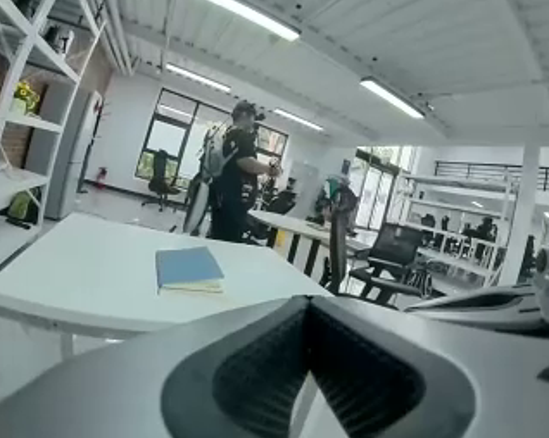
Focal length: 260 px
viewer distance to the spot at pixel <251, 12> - 185 centimeters
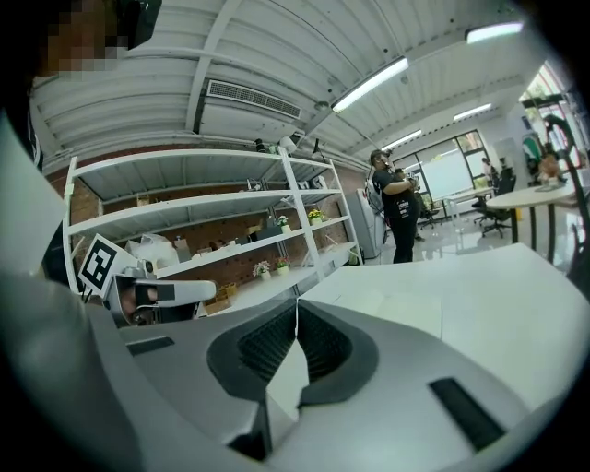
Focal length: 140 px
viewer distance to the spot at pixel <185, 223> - 118 centimeters
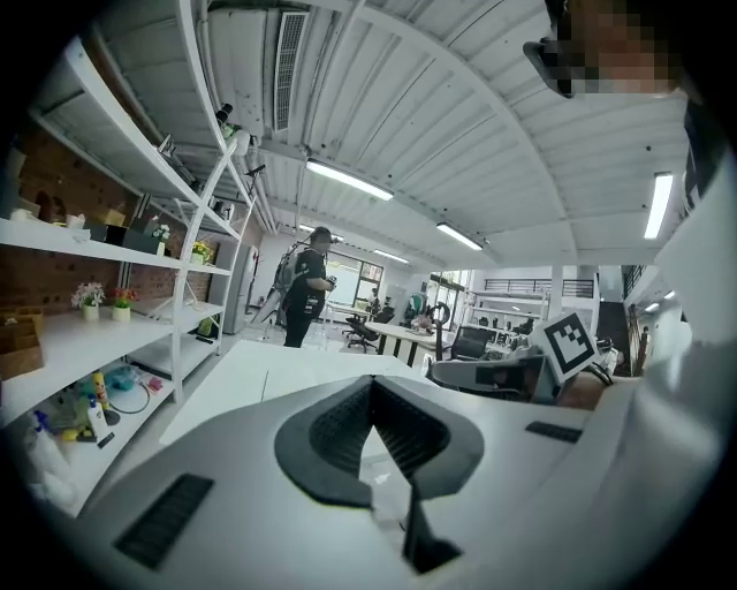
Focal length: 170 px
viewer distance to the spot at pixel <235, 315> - 233 centimeters
